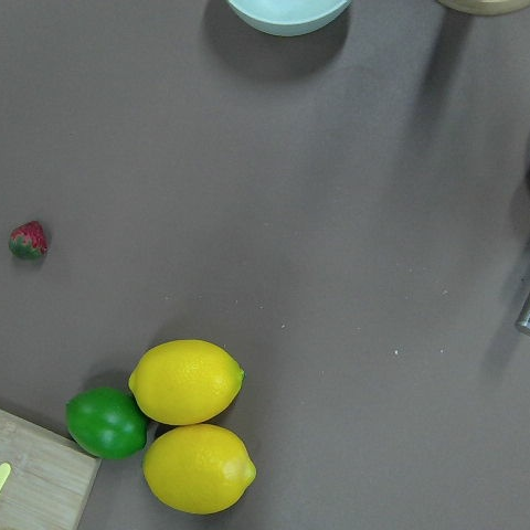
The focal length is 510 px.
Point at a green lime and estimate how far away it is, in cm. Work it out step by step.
Pixel: (106, 422)
Edges: (66, 423), (147, 423)
Apparent size = 147 - 66 = 81 px
Actual size ≈ 6.4 cm
Distance from the camera = focal length * actual size / apparent size = 510 * 6.4 / 81 = 40.3 cm
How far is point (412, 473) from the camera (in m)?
0.420
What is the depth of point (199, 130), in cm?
47.2
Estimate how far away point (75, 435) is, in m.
0.410
